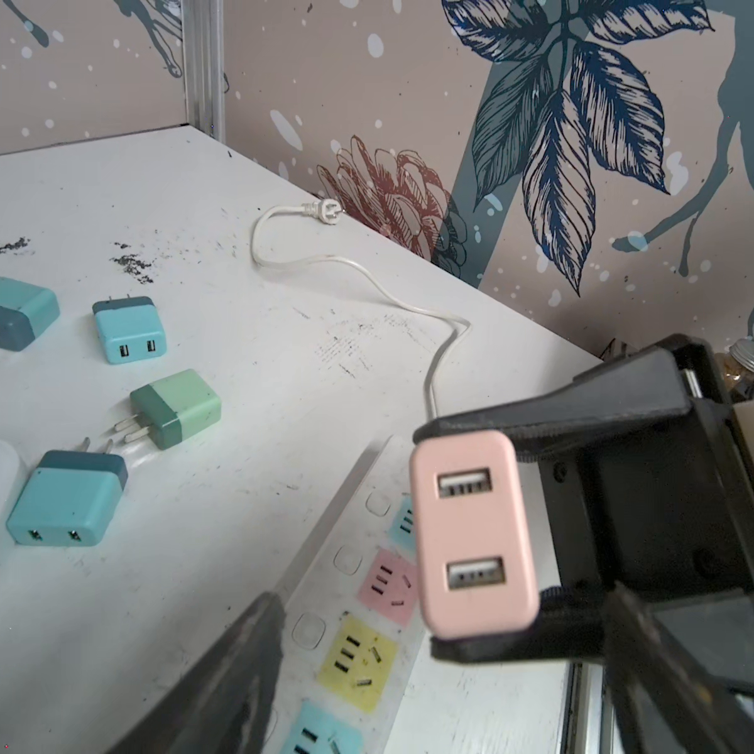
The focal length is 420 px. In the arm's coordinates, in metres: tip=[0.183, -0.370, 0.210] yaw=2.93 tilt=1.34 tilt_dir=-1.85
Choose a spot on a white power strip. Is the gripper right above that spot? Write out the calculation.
White power strip: pixel (347, 560)
Going straight down, the gripper lands at: (436, 612)
Error right in the picture ≈ -0.006 m
Error up in the picture ≈ 0.090 m
Picture right, in the arm's axes = (cos(yaw), sin(yaw)) = (cos(2.93), sin(2.93)) = (-0.978, 0.210)
Picture up, in the arm's axes = (-sin(yaw), cos(yaw)) = (-0.210, -0.978)
Move = error right × picture right + error up × picture up = -0.006 × (-0.978, 0.210) + 0.090 × (-0.210, -0.978) = (-0.013, -0.089) m
Goal = tip + move = (0.183, -0.370) + (-0.013, -0.089) = (0.170, -0.459) m
Distance to move = √((-0.013)² + (-0.089)²) = 0.090 m
Lined up (within 0.02 m)? 0.090 ≥ 0.02, so no
